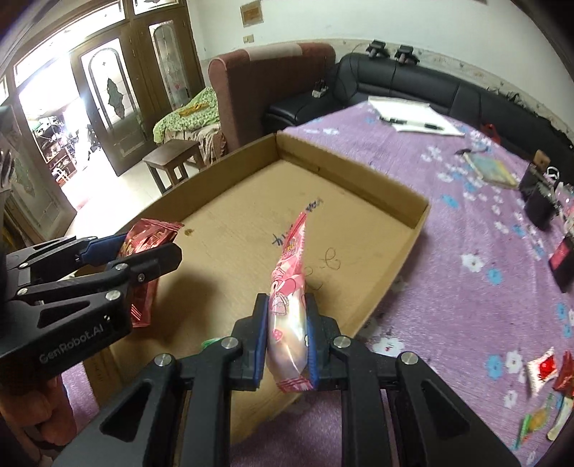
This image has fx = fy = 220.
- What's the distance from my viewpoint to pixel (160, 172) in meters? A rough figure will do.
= 1.5
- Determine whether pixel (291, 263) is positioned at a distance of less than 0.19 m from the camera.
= yep
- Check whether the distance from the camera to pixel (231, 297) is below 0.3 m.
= yep
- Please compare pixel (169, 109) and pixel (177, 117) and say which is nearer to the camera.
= pixel (177, 117)
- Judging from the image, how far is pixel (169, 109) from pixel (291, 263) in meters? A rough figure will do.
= 3.2
